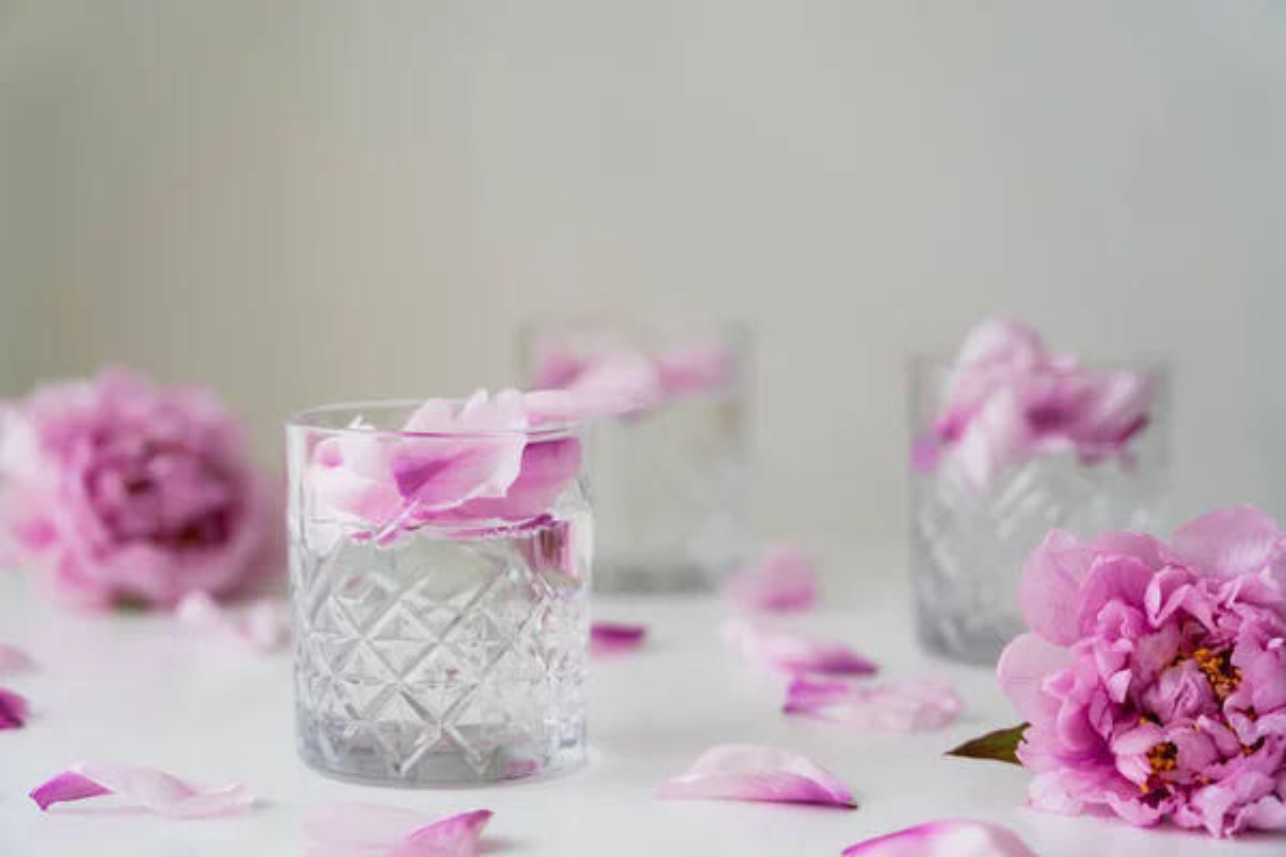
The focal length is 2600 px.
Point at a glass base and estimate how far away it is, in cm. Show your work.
Location: (429, 755)
Opposite edges: (298, 748), (584, 759)
Span in the image = sqrt((584 - 298)^2 + (759 - 748)^2) = 286 px
True span: about 7.7 cm
Distance from the camera = focal length * true span / span in the image = 2600 * 7.7 / 286 = 70.0 cm
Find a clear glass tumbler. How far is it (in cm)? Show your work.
Location: (434, 605)
Opposite edges: (386, 403), (481, 780)
Span in the image = sqrt((481 - 386)^2 + (780 - 403)^2) = 389 px
True span: about 10.4 cm
Distance from the camera = focal length * true span / span in the image = 2600 * 10.4 / 389 = 69.5 cm
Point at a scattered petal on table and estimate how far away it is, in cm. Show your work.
Location: (142, 791)
Opposite edges: (39, 785), (253, 800)
Span in the image = sqrt((253 - 39)^2 + (800 - 785)^2) = 215 px
True span: about 5.6 cm
Distance from the camera = focal length * true span / span in the image = 2600 * 5.6 / 215 = 67.7 cm
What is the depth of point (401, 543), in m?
0.691
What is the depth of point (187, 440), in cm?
97.2
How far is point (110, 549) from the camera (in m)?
0.946
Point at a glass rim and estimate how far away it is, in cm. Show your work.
Location: (410, 406)
Opposite edges: (288, 416), (579, 429)
Span in the image = sqrt((579 - 288)^2 + (429 - 416)^2) = 291 px
True span: about 8.2 cm
Distance from the camera = focal length * true span / span in the image = 2600 * 8.2 / 291 = 73.3 cm
